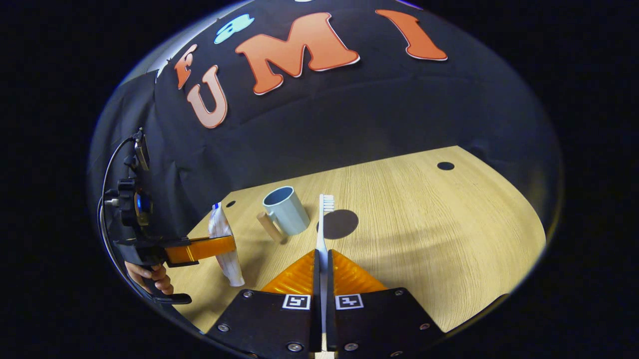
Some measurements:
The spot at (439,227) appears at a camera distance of 20.9 centimeters.
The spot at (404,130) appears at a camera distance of 42.7 centimeters.
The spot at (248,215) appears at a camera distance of 46.1 centimeters.
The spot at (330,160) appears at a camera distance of 56.2 centimeters.
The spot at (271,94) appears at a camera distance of 41.4 centimeters.
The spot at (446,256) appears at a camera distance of 15.8 centimeters.
